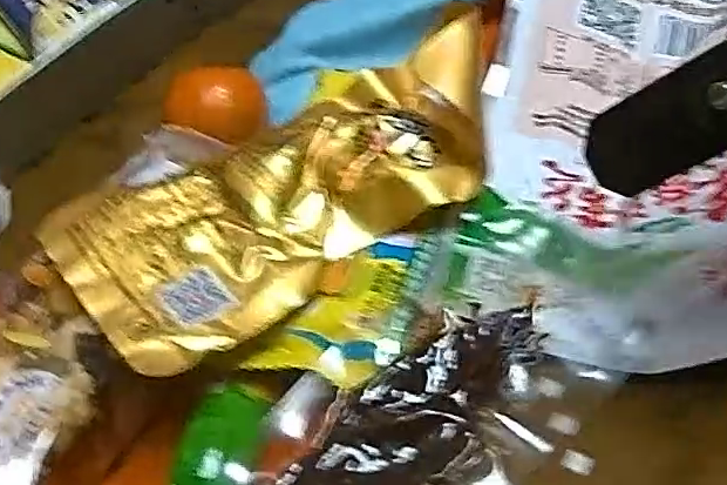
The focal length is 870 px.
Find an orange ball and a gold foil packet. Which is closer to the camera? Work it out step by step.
Orange ball: at (211, 100), depth ≈ 23.9 cm
Gold foil packet: at (185, 264), depth ≈ 17.3 cm
Compare the depths: 17.3 < 23.9
Closer: gold foil packet
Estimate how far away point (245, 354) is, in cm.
17.3
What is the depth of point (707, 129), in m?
0.14
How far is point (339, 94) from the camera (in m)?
0.22
